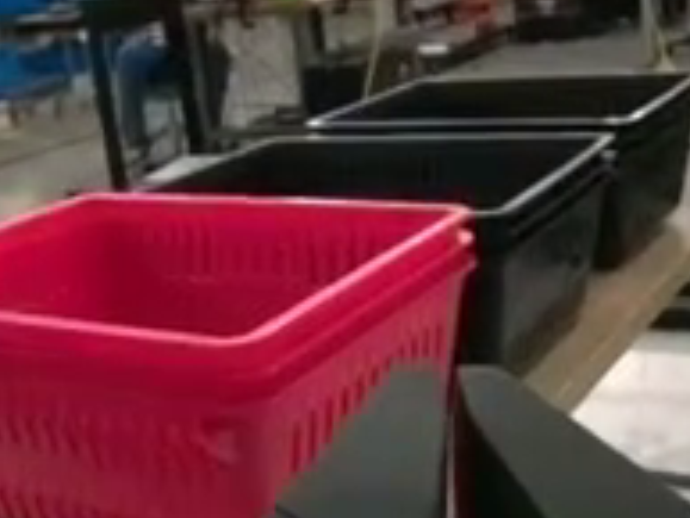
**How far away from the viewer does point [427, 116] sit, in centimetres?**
Close to 60.5 centimetres.

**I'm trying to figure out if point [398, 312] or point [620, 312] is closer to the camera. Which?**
Pretty sure it's point [398, 312].

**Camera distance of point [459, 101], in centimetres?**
It's about 60.1 centimetres away.

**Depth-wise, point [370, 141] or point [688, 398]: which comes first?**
Point [370, 141] is in front.

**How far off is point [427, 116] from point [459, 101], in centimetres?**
Best guess: 1.8 centimetres.

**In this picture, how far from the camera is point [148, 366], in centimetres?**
Approximately 28.7 centimetres.

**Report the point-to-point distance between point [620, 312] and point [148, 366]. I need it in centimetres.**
Best guess: 23.3 centimetres.

